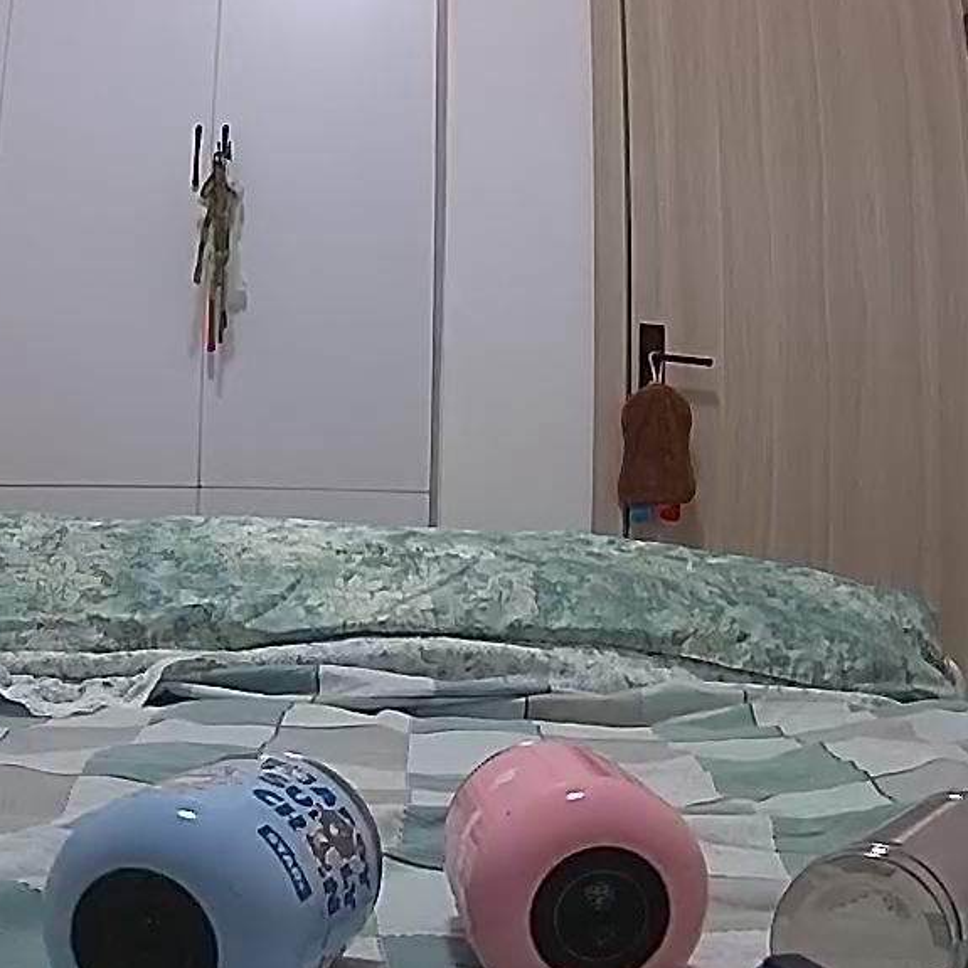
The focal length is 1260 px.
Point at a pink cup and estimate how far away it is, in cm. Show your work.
Pixel: (579, 882)
Edges: (460, 911), (694, 838)
Size in the image = √((694 - 460)² + (911 - 838)²) = 245 px
Physical size ≈ 8.0 cm
Depth = focal length · physical size / size in the image = 1260 · 8.0 / 245 = 41.1 cm
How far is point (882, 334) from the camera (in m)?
2.318
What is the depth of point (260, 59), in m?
2.268
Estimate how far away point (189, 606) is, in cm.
115.6
